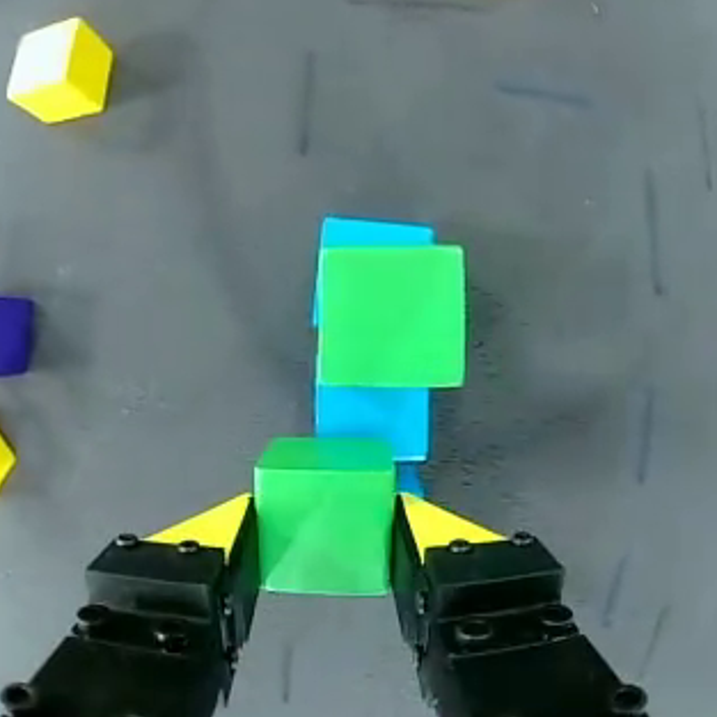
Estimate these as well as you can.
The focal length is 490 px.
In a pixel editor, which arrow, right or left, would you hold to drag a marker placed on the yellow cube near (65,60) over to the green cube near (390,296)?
right
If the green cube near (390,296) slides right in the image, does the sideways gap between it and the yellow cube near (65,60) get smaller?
no
